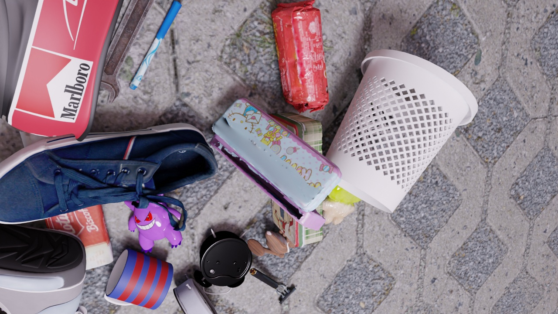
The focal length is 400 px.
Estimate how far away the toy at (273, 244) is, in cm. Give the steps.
Edge pixels: (247, 242), (294, 245)
Physical span ≈ 8.4 cm
Apparent span = √((294 − 247)² + (245 − 242)²) = 47 px
Distance from the camera = focal length × physical span ÷ apparent span = 400 × 8.4 ÷ 47 = 71.5 cm
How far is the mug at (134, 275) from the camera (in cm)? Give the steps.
Edge pixels: (110, 272), (168, 291)
Physical span ≈ 9.6 cm
Apparent span = √((168 − 110)² + (291 − 272)²) = 61 px
Distance from the camera = focal length × physical span ÷ apparent span = 400 × 9.6 ÷ 61 = 63.0 cm
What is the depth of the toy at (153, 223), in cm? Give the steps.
Edge pixels: (128, 220), (183, 220)
Physical span ≈ 8.4 cm
Apparent span = 183 − 128 = 55 px
Distance from the camera = focal length × physical span ÷ apparent span = 400 × 8.4 ÷ 55 = 61.1 cm
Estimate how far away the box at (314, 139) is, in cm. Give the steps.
Edge pixels: (297, 113), (297, 247)
Physical span ≈ 22.0 cm
Apparent span = 247 − 113 = 134 px
Distance from the camera = focal length × physical span ÷ apparent span = 400 × 22.0 ÷ 134 = 65.7 cm
